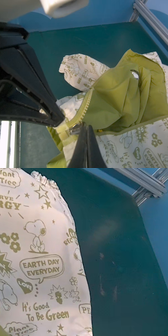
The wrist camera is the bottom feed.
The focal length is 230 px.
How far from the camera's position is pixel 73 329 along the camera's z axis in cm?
36.0

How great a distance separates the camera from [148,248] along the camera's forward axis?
0.784m

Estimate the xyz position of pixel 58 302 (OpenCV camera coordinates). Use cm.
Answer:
(-4.3, 8.2, 37.6)

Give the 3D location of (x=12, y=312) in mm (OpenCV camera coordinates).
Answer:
(-104, 83, 318)

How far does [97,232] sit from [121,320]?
0.748 ft

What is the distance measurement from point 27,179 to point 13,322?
0.752ft

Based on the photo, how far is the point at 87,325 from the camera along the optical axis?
38.0 cm

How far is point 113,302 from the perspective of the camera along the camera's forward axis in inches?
20.29

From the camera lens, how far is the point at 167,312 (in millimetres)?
661

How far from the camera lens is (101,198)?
2.373 ft

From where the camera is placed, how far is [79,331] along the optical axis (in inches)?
14.30

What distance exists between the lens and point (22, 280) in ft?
1.183

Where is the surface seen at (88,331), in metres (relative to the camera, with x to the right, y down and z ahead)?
(0.008, 0.131, 0.373)

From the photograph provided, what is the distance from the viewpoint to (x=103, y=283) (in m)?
0.527

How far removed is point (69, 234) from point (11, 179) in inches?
4.98
